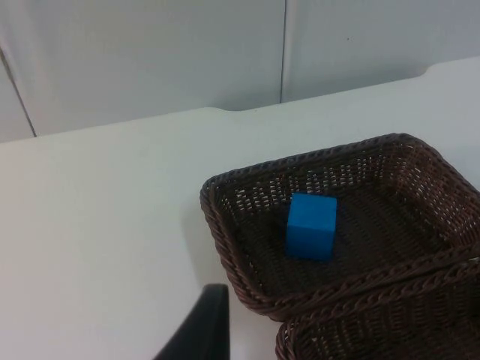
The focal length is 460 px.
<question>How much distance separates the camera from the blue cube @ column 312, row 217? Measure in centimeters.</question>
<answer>48.1</answer>
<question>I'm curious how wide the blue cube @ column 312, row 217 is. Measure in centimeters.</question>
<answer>4.8</answer>
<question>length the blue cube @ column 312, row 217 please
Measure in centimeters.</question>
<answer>6.9</answer>
